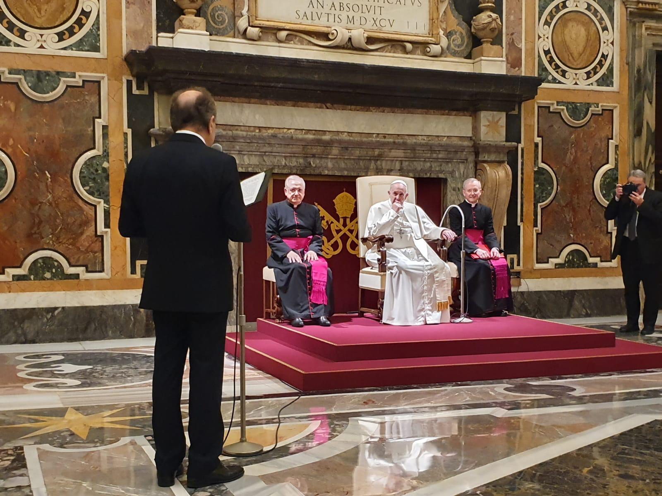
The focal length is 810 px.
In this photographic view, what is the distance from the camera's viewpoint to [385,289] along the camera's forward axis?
634 centimetres

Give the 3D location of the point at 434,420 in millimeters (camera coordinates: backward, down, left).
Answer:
(-4012, 862, -516)

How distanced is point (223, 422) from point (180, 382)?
2.35 ft

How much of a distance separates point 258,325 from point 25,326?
190cm

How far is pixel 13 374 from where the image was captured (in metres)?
5.28

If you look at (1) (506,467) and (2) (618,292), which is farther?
(2) (618,292)

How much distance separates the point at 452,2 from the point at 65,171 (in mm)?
4028

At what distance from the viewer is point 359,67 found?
7172 millimetres

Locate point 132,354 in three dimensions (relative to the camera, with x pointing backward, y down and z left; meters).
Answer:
(-6.07, 0.80, 1.50)

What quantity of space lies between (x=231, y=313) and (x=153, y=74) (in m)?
2.20

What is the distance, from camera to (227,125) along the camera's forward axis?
708 centimetres

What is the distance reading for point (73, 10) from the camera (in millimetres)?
6715

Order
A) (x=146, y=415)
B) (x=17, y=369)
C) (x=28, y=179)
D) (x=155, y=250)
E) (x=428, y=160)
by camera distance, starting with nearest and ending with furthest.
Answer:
(x=155, y=250) < (x=146, y=415) < (x=17, y=369) < (x=28, y=179) < (x=428, y=160)

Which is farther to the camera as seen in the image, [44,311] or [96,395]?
[44,311]

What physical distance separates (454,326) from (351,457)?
9.70 ft

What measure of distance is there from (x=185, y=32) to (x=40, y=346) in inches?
113

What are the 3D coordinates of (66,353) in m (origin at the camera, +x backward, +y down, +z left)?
(-6.14, 0.81, 2.02)

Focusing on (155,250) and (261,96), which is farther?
(261,96)

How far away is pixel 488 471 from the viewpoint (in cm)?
314

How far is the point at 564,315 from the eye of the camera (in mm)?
8328

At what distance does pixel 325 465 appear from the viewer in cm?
323

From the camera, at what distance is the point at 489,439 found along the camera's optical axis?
3637mm

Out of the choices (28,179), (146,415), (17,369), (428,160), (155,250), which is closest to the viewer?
(155,250)
